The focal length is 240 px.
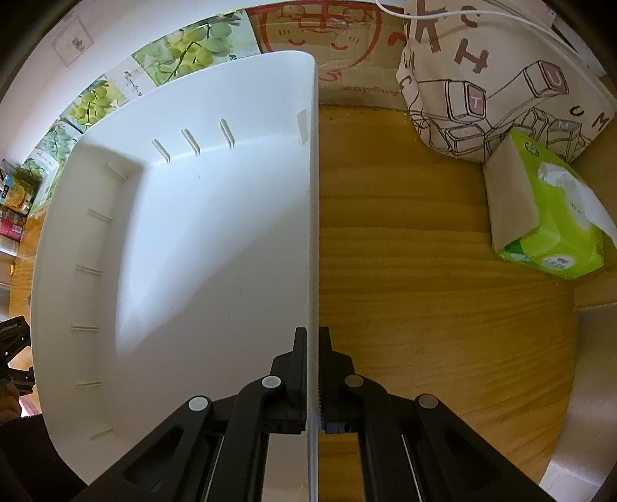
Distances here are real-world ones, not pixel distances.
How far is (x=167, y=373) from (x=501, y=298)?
300mm

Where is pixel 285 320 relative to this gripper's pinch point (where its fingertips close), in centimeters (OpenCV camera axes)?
(-1.9, -0.2, 3.3)

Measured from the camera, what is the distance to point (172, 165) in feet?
0.666

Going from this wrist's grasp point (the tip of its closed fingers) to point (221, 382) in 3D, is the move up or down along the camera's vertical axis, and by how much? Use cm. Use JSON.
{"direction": "down", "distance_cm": 4.8}

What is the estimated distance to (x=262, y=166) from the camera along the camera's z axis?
0.634 ft

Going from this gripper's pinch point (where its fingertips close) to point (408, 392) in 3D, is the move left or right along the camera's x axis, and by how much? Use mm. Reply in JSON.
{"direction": "right", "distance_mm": 75}

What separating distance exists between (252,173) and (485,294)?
232 mm

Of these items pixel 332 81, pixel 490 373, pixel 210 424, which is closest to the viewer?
pixel 210 424

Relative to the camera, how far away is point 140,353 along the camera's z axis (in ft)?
0.548

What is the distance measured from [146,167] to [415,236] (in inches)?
11.39

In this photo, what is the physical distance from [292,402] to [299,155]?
187mm

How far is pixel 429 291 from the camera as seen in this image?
17.4cm

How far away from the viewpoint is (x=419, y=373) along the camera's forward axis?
162 mm

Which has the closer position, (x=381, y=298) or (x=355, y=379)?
(x=355, y=379)

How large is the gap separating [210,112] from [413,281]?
227 millimetres

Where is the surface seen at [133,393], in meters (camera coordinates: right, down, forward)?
(-0.176, 0.120, 0.161)

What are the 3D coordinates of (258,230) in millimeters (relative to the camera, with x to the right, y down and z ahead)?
(-42, -32, 182)

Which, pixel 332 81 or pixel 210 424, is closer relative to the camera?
pixel 210 424

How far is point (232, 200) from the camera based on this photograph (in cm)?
18.9

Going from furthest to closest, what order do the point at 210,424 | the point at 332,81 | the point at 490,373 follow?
1. the point at 332,81
2. the point at 490,373
3. the point at 210,424

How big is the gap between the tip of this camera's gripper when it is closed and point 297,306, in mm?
38

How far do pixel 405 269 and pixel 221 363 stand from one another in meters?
0.159

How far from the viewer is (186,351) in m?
0.162

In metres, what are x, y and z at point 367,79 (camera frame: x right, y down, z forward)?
(0.065, -0.224, 0.206)

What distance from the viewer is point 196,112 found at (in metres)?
0.159

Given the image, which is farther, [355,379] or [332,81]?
[332,81]

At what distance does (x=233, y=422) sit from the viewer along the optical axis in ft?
0.184
